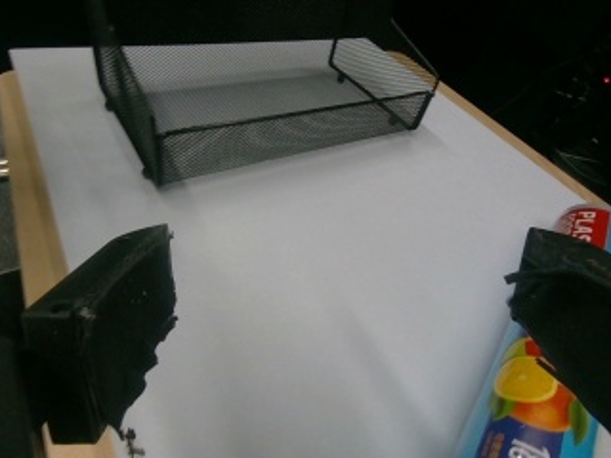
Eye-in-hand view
(1) The spot at pixel (x=411, y=424) to the point seen at (x=535, y=382), how far?
Solution: 2.9 inches
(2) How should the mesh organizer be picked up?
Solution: Grip it firmly by a rim or frame edge and lift it evenly, rather than pushing on the mesh.
(3) which is nearer, the spot at pixel (x=138, y=352) or the point seen at (x=535, y=382)
Solution: The spot at pixel (x=138, y=352)
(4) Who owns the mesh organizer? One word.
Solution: Unknown
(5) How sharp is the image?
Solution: It is somewhat soft and grainy, with dark areas that show little detail.
